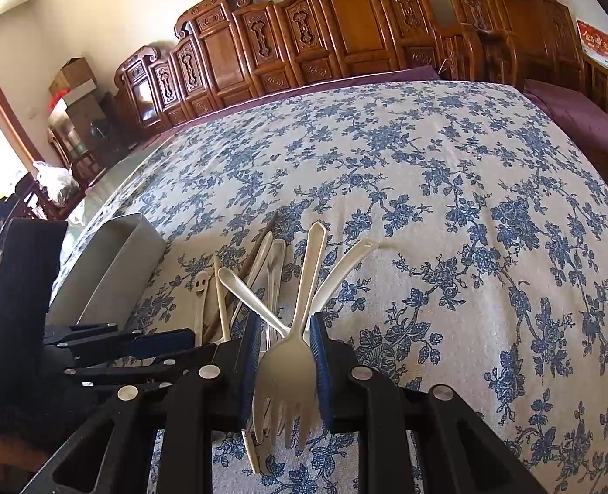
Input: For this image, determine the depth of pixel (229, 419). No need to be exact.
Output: 6 centimetres
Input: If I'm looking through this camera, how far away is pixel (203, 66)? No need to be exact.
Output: 118 centimetres
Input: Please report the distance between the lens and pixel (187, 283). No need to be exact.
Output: 26 centimetres
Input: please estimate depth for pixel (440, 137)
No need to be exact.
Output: 30 centimetres
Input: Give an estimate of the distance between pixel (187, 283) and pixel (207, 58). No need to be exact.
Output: 146 centimetres
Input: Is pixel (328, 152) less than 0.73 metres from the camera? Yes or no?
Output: yes
